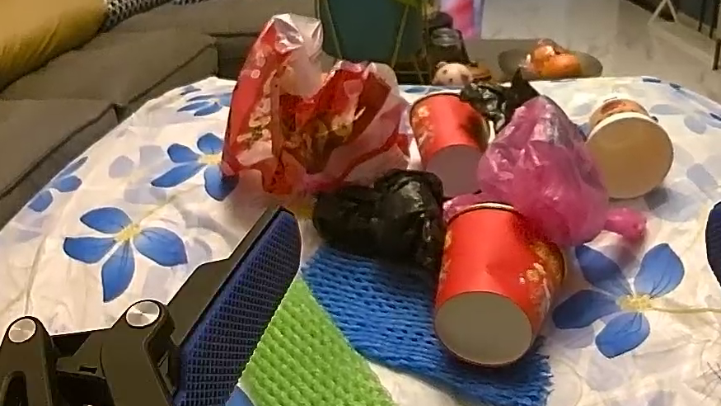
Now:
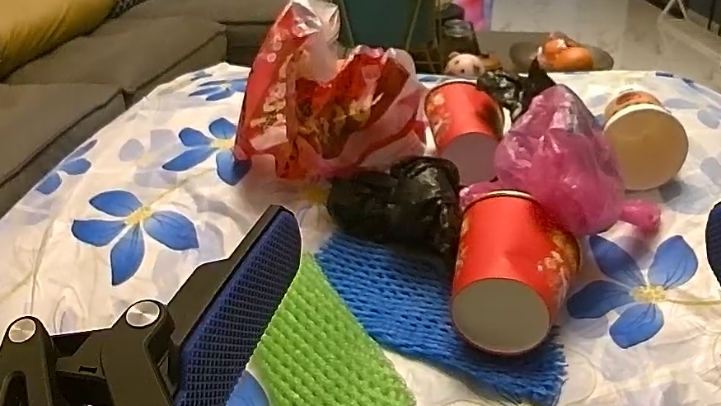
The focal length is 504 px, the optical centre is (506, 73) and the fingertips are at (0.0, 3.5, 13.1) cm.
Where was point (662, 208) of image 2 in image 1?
[648, 216]
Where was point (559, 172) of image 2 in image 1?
[540, 185]
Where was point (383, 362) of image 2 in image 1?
[368, 376]
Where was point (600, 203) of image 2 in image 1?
[583, 214]
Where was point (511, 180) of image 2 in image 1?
[494, 192]
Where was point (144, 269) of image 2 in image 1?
[135, 285]
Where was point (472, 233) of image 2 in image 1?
[455, 247]
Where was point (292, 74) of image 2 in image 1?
[276, 90]
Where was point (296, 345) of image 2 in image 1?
[282, 359]
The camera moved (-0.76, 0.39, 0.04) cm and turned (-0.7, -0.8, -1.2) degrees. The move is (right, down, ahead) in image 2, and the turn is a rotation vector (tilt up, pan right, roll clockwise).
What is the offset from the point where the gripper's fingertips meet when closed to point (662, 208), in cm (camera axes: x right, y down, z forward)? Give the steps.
Same point in image 1: (648, 216)
Lens distortion: too large to triangulate
Depth ≈ 35.8 cm
Right of the camera ≈ 11.8 cm
Down from the camera ≈ 10.2 cm
From the fingertips = (right, down, depth) - fingertips = (11.8, 10.2, 35.8) - (0.0, 3.5, 13.1) = (11.8, 6.7, 22.7) cm
Between the fingers? no
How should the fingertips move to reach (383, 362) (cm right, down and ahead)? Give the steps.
Same point in image 1: (368, 376)
Lens distortion: too large to triangulate
Depth ≈ 20.7 cm
Right of the camera ≈ -5.9 cm
Down from the camera ≈ 13.8 cm
From the fingertips = (right, down, depth) - fingertips = (-5.9, 13.8, 20.7) - (0.0, 3.5, 13.1) = (-5.9, 10.3, 7.6) cm
Between the fingers? no
